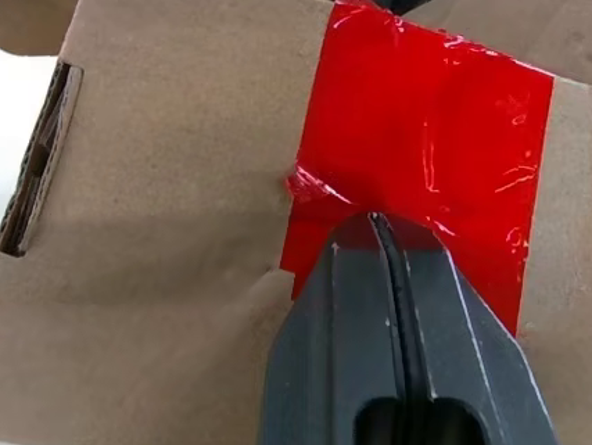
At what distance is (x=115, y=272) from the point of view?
3.65 inches

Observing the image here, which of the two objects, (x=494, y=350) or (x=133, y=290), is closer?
(x=494, y=350)

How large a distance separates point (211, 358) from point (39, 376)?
26mm

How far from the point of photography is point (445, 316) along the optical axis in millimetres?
65

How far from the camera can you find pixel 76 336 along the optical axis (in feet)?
0.298

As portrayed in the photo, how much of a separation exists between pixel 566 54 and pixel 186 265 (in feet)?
0.467

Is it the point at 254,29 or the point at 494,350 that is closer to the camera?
the point at 494,350

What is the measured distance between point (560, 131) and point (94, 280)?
93 mm

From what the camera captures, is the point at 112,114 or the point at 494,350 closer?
the point at 494,350

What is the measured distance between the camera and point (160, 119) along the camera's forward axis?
0.316 feet

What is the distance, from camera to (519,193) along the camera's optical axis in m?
0.104

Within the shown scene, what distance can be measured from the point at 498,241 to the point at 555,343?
2.2cm

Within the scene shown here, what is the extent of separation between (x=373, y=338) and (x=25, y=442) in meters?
0.061

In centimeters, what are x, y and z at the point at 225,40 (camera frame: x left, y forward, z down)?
(1.3, 9.9, -3.3)

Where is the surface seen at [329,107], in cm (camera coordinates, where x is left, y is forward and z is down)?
(-0.6, 10.1, -2.2)

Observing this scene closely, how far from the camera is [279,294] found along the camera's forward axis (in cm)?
9.7

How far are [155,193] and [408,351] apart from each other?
0.053m

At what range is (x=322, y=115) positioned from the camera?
0.330 feet

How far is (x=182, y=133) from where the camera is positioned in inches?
3.80

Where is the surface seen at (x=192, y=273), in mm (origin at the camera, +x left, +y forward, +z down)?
(17, 95, 9)

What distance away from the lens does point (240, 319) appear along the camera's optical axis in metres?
0.095
